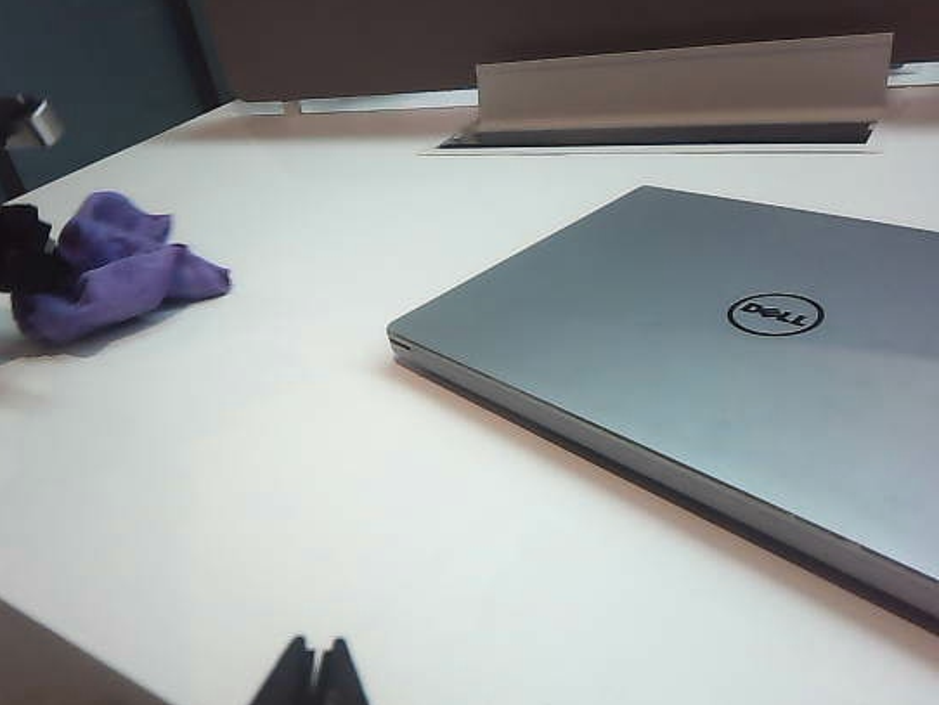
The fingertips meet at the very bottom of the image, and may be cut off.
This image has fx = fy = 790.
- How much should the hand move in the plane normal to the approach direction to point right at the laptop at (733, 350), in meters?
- Move the gripper 0.154 meters to the right and 0.095 meters down.
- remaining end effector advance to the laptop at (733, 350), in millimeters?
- Estimated 242 millimeters.
